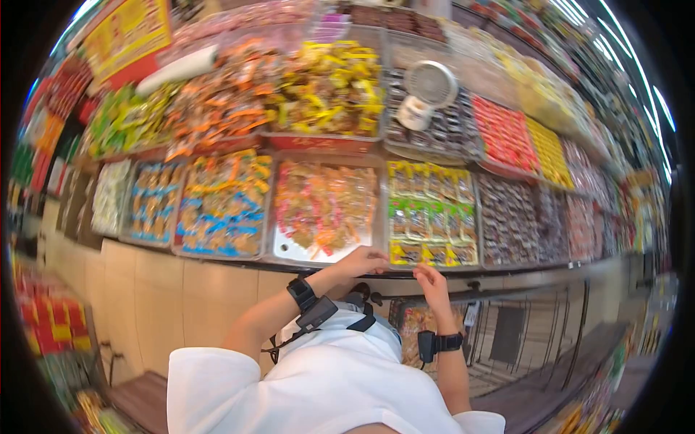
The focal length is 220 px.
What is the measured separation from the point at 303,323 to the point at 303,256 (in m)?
0.275

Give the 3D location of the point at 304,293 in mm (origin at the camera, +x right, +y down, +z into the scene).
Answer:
(-70, 120, 357)

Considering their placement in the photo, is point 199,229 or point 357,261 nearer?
point 357,261

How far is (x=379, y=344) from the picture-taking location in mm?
358

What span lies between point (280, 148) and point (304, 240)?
0.257 meters

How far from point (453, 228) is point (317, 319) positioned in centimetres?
44.4

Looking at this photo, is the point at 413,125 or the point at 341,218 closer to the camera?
the point at 413,125

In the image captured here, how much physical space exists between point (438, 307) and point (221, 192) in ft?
2.025

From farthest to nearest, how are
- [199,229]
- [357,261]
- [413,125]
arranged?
[199,229] > [413,125] > [357,261]

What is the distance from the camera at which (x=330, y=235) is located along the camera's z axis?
0.605 meters

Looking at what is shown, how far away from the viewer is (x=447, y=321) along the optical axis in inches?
15.13

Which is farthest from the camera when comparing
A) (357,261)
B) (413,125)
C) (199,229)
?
(199,229)

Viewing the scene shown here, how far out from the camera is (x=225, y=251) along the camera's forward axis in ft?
1.701

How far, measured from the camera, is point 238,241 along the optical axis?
1.693 ft

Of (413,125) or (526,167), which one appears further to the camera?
(526,167)

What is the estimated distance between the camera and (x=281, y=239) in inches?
22.98

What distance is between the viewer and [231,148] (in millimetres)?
537

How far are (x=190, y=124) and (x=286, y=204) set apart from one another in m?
0.366

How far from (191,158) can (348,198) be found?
0.497 metres

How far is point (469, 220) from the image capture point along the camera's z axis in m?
0.578

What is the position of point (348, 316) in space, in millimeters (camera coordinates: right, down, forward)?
(5, 192, 422)

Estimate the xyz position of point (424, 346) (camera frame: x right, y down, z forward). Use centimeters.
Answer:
(16.1, 25.5, 38.5)

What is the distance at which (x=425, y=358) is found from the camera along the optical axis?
0.375 meters
